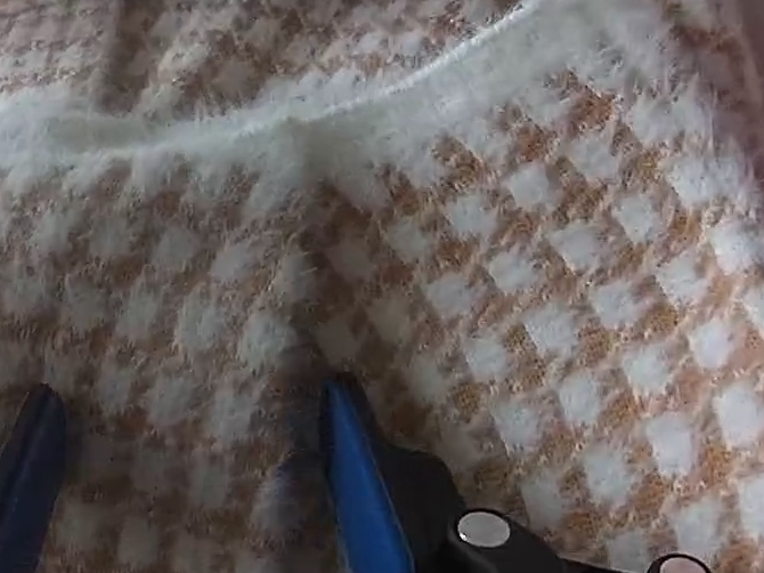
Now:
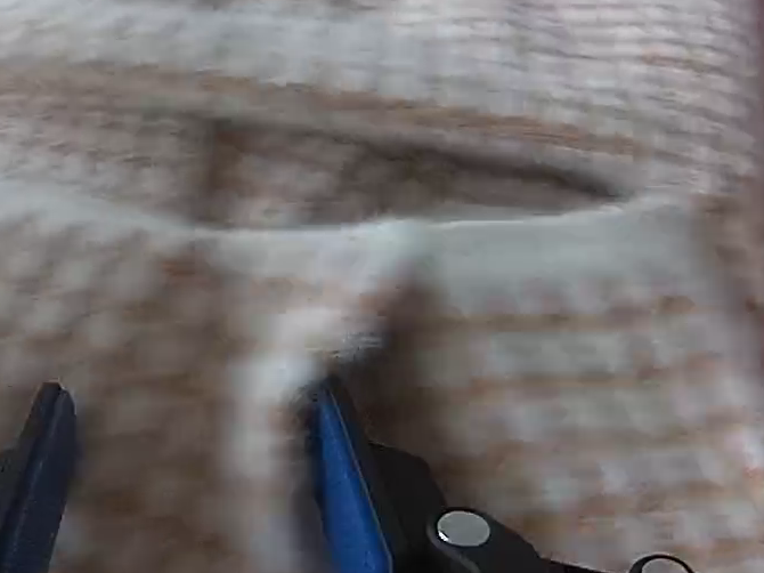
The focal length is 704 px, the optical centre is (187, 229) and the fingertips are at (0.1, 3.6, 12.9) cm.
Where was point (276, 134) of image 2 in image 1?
out of view
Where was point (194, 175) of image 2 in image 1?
[108, 43]
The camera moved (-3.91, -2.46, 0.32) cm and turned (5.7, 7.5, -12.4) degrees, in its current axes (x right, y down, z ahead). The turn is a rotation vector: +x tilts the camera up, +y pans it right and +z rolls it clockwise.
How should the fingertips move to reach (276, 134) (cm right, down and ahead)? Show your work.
Same point in image 1: out of view, so can't triangulate
Depth by eye ≈ 18.0 cm
Right of the camera = (x - centre x) · depth / focal length = (276 - 187) · 18.0 / 704 = 2.3 cm
Down from the camera = (y - centre y) · depth / focal length = (134 - 229) · 18.0 / 704 = -2.4 cm
From the fingertips = (right, down, depth) - fingertips = (2.3, -2.4, 18.0) - (0.1, 3.6, 12.9) = (2.2, -6.0, 5.1) cm
Between the fingers? no
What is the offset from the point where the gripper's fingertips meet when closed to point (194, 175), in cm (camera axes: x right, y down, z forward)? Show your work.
Same point in image 1: (108, 43)
Lens distortion: small
Corrected for the turn = (108, 43) rotated by (-5.7, -7.5, 12.4) degrees = (51, 91)
Parallax in x = 51 - 194 = -143 px
Pixels from centre = 51 - 187 = -136 px
Depth = (focal length · move right - pixels from centre · move ahead) / parallax = (704 · (-3.91) - (-136) · 0.32) / (-143) = (-2752.64 - (-43.52)) / (-143) = -2709.12 / (-143) = 18.9 cm
Right of the camera = (x - centre x) · depth / focal length = (194 - 187) · 18.9 / 704 = 0.2 cm
Down from the camera = (y - centre y) · depth / focal length = (175 - 229) · 18.9 / 704 = -1.4 cm
From the fingertips = (right, down, depth) - fingertips = (0.2, -1.4, 18.9) - (0.1, 3.6, 12.9) = (0.1, -5.0, 6.0) cm
Between the fingers? no
